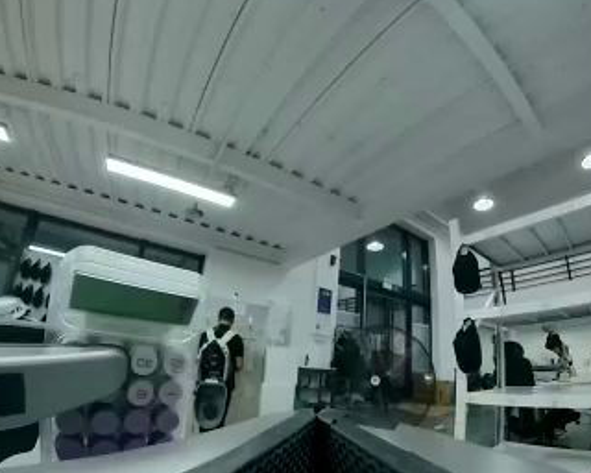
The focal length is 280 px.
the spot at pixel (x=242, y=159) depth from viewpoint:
248.1 centimetres
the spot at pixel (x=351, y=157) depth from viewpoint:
241.1 centimetres
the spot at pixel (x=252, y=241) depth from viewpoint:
426.7 centimetres
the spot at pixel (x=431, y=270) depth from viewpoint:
678.4 centimetres
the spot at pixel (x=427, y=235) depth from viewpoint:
707.7 centimetres
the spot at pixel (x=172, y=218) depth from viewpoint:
382.9 centimetres
